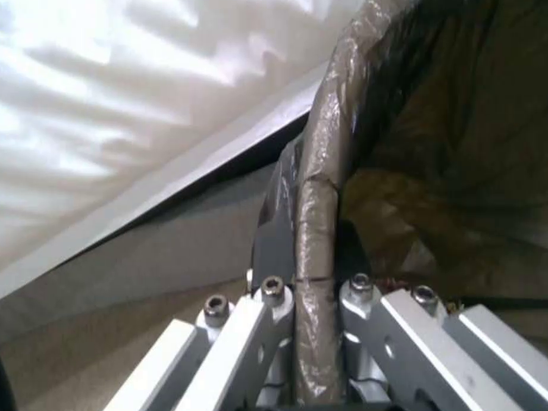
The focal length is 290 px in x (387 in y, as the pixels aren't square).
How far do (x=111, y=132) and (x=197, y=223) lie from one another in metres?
0.20

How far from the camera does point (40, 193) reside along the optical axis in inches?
12.19

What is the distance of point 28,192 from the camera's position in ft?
1.00

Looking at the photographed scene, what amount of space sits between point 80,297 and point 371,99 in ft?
2.22

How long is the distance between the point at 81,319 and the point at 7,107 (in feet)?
1.56

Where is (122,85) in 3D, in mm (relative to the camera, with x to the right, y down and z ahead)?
(-155, -92, 296)

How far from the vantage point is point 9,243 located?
1.090 ft

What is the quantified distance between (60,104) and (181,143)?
0.12 m

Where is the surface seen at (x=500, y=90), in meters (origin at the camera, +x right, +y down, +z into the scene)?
(0.144, -0.055, 0.181)

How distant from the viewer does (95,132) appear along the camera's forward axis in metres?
0.30

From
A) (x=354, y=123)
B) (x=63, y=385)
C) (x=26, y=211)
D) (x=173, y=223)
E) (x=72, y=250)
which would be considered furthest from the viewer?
(x=63, y=385)

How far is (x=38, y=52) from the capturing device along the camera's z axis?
0.26 metres

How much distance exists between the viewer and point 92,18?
0.874 feet

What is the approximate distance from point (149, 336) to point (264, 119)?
1.387 feet

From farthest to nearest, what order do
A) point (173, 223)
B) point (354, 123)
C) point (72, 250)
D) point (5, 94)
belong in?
point (173, 223)
point (72, 250)
point (5, 94)
point (354, 123)

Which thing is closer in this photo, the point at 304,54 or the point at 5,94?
the point at 5,94

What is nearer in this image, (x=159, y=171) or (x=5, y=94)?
(x=5, y=94)

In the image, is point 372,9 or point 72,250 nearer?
point 372,9

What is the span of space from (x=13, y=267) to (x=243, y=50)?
1.145 ft

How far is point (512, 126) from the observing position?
7.54 inches

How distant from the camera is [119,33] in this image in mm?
277

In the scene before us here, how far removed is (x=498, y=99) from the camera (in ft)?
0.60

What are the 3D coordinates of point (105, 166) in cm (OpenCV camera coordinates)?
(-18.5, -3.2, 32.0)
